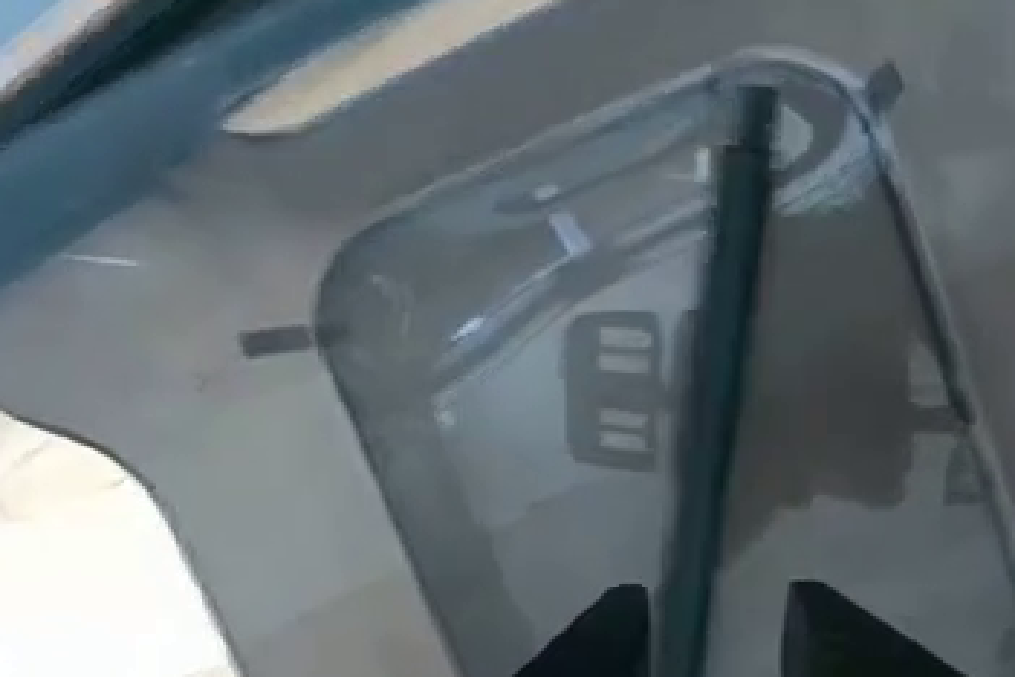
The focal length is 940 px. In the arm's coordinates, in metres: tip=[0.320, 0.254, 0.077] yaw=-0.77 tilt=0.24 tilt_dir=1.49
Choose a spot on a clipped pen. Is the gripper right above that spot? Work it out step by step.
Clipped pen: pixel (744, 160)
Where the gripper would land: (742, 498)
Gap right in the picture ≈ 0.000 m
Gap up in the picture ≈ 0.066 m
Picture right, in the arm's axes = (cos(yaw), sin(yaw)) = (cos(-0.77), sin(-0.77)) = (0.718, -0.696)
Picture up, in the arm's axes = (-sin(yaw), cos(yaw)) = (0.696, 0.718)
Move = gap right · picture right + gap up · picture up = 0.000 · (0.718, -0.696) + 0.066 · (0.696, 0.718) = (0.046, 0.047) m
Goal = tip + move = (0.320, 0.254) + (0.046, 0.047) = (0.366, 0.301) m
Length of the move = √(0.046² + 0.047²) = 0.066 m
Lined up (within 0.02 m)? 0.066 ≥ 0.02, so no
